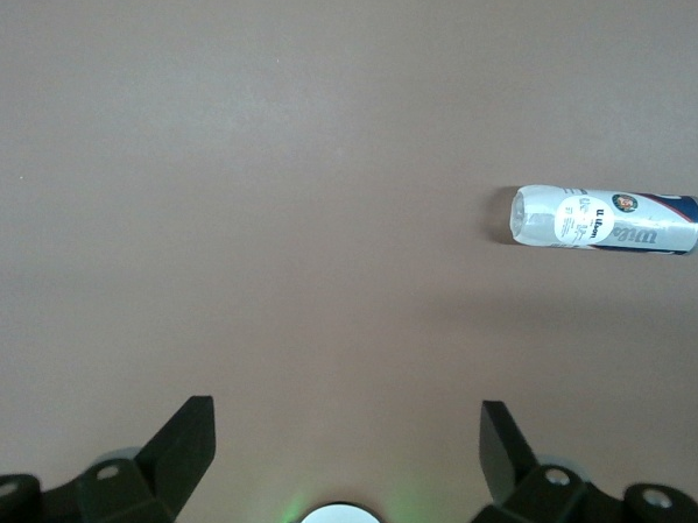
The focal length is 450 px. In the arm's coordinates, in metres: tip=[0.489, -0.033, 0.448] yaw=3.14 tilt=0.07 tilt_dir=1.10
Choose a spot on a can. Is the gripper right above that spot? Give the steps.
Can: pixel (550, 216)
Going straight down, the gripper lands at: (380, 249)
Gap right in the picture ~ 0.201 m
Gap up in the picture ~ 0.046 m
Picture right, in the arm's axes = (cos(yaw), sin(yaw)) = (cos(3.14), sin(3.14)) = (-1.000, 0.002)
Picture up, in the arm's axes = (-sin(yaw), cos(yaw)) = (-0.002, -1.000)
Move = gap right * picture right + gap up * picture up = 0.201 * (-1.000, 0.002) + 0.046 * (-0.002, -1.000) = (-0.201, -0.046) m
Target = tip + move = (0.489, -0.033) + (-0.201, -0.046) = (0.288, -0.079) m
Distance to move = sqrt((-0.201)**2 + (-0.046)**2) = 0.206 m
Lined up (within 0.02 m)? 0.206 >= 0.02, so no
